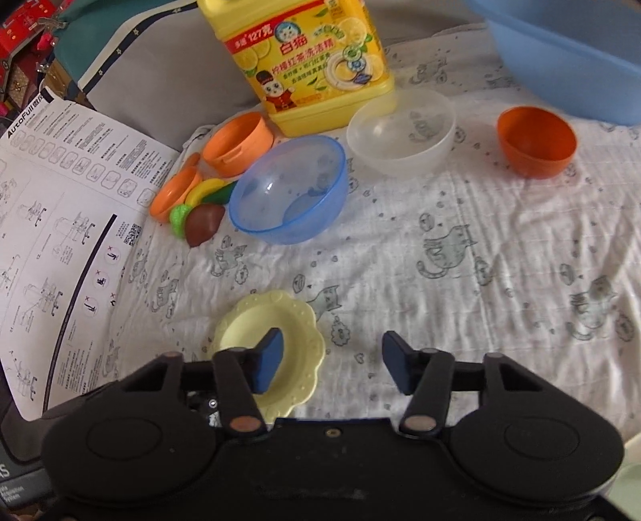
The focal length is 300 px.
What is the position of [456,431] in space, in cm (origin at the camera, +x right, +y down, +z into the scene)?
(2.6, 3.4, 5.1)

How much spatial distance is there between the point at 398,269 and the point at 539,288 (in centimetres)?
9.6

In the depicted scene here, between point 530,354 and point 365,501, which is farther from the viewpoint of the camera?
point 530,354

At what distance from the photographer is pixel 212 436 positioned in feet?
0.162

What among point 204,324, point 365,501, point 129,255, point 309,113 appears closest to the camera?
point 365,501

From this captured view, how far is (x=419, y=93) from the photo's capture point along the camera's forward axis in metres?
0.223

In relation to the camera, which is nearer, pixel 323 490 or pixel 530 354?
pixel 323 490

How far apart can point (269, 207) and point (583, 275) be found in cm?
24.8

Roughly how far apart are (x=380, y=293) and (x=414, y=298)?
23mm

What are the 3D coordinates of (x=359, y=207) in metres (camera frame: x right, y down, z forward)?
(0.021, -0.045, 0.233)

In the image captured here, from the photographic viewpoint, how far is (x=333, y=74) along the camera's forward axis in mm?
246

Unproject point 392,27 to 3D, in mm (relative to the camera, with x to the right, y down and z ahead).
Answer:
(80, -316, 299)

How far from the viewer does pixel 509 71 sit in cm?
23.4

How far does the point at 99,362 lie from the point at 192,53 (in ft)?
1.681

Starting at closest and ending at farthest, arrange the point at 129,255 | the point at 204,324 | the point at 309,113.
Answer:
the point at 204,324
the point at 309,113
the point at 129,255

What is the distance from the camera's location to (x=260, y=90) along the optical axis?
27.5cm

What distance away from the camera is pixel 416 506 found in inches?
1.37

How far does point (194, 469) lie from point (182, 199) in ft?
1.152

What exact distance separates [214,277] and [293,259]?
0.085 meters

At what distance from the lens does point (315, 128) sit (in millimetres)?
306

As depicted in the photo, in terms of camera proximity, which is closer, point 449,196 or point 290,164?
point 449,196

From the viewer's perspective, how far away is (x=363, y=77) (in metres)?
0.248

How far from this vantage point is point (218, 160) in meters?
0.307
